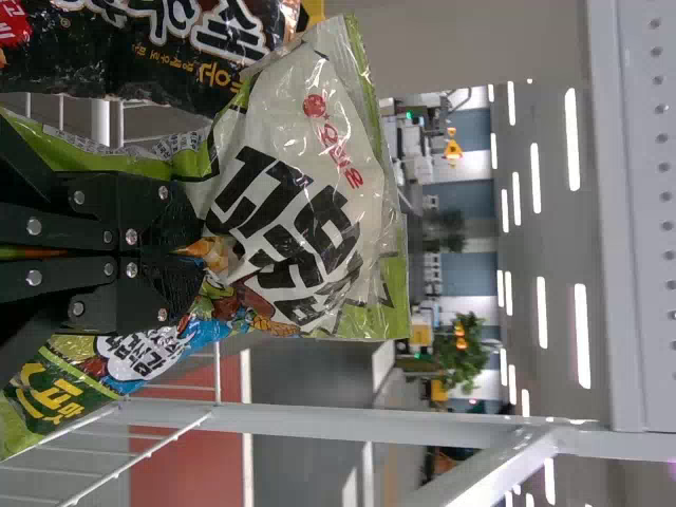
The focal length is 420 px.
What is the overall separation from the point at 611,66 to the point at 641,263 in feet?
0.369

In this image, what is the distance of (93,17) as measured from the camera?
23.9cm

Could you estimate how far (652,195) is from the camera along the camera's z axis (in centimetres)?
22.6

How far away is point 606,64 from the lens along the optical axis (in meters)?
0.233

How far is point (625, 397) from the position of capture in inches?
8.82

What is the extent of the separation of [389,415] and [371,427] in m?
0.013

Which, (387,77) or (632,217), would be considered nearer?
(632,217)

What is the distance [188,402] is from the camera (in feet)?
0.960

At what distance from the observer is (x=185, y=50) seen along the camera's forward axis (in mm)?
245

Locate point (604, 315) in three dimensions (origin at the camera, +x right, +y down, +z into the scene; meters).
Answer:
(0.146, 0.036, 0.229)

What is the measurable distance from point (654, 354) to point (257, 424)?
0.238m

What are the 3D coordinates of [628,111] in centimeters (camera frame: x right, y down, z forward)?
(15.9, -7.8, 23.0)

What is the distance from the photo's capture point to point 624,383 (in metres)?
0.224

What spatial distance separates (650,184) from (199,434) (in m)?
2.100

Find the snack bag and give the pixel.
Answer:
(307, 190)

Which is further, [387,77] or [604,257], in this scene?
[387,77]

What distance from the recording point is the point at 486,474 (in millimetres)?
180
